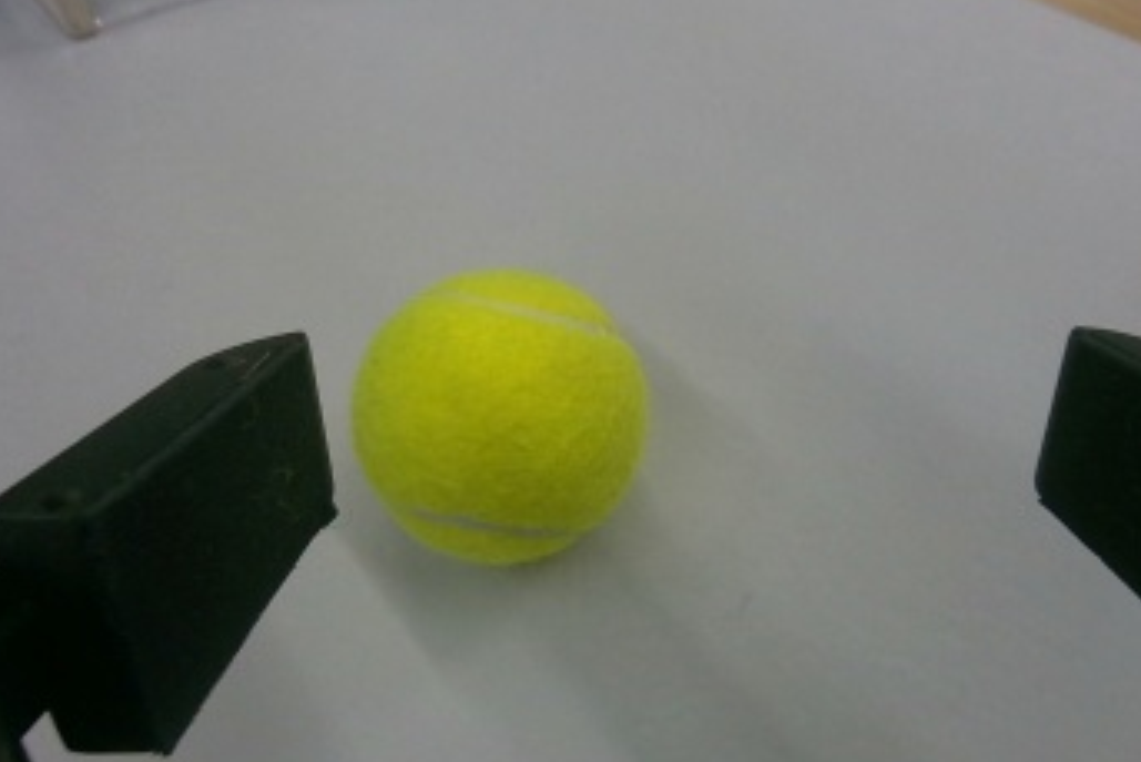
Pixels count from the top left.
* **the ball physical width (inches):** 2.4
